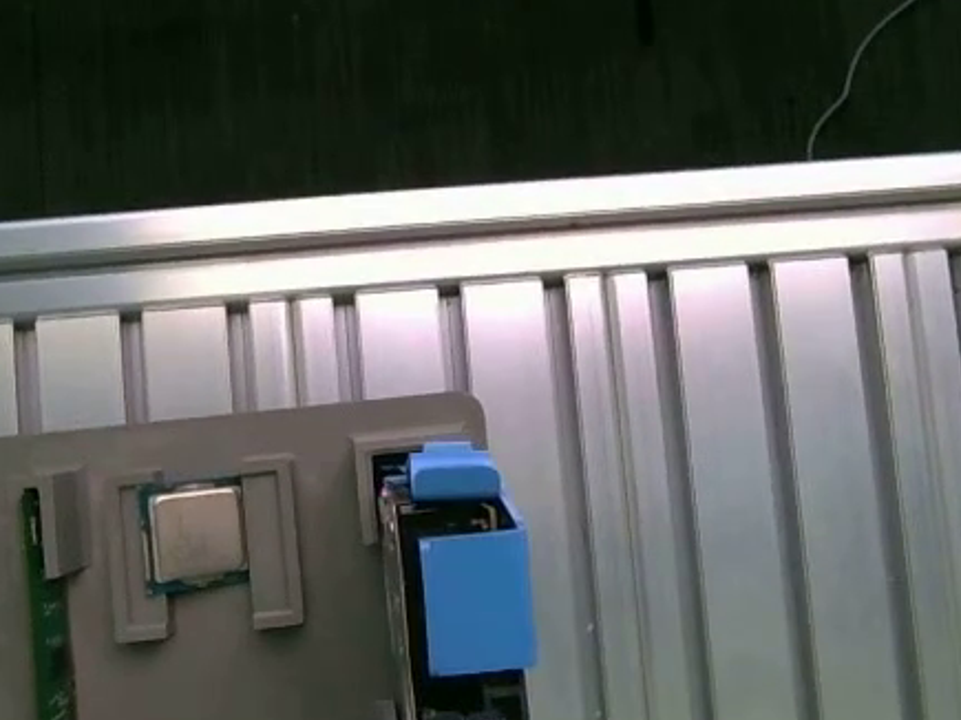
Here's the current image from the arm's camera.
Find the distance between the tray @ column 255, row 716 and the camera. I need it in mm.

307 millimeters

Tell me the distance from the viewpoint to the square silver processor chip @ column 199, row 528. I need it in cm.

30.2 centimeters

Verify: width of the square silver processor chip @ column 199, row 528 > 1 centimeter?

Yep

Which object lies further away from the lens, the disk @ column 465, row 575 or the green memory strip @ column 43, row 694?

The green memory strip

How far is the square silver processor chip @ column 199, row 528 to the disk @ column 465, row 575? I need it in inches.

6.4 inches

